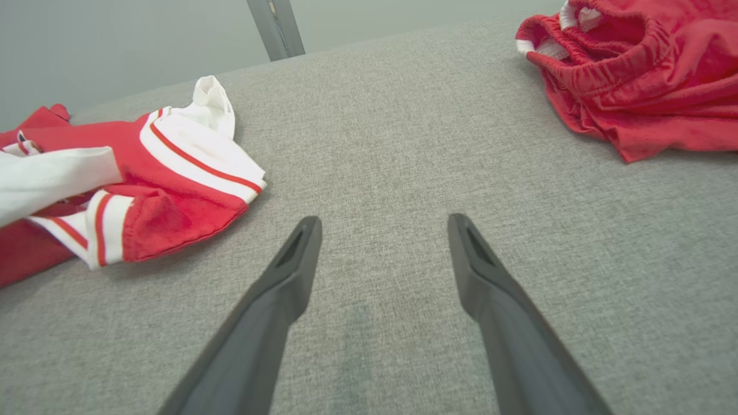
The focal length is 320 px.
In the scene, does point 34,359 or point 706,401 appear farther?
point 34,359

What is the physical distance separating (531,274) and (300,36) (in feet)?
2.141

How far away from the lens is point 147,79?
630 millimetres

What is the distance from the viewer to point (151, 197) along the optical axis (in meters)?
0.153

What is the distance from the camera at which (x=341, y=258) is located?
0.152 metres

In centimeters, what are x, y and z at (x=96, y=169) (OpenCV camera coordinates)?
(-15.0, -2.1, 17.1)

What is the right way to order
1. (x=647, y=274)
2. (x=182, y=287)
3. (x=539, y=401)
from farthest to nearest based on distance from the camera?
(x=182, y=287)
(x=647, y=274)
(x=539, y=401)

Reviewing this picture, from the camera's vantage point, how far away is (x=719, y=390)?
0.101 metres

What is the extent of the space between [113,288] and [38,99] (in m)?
0.769

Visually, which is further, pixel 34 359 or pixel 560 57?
pixel 560 57

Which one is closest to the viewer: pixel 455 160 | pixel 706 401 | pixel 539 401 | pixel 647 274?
pixel 539 401

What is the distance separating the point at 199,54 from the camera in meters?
0.615

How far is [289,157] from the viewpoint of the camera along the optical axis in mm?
205

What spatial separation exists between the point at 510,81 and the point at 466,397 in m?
0.210

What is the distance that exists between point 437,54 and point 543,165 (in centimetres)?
16.6

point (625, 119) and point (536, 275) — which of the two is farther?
point (625, 119)

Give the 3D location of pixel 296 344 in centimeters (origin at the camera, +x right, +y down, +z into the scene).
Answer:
(-2.9, 5.5, 13.0)

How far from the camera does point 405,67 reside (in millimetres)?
273

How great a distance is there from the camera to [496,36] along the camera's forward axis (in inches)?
11.58

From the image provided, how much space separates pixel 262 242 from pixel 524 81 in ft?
0.689

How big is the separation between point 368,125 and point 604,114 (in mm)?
139

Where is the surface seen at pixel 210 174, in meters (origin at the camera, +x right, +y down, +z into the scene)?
(-0.090, -0.019, 0.181)

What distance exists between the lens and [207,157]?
0.620 feet
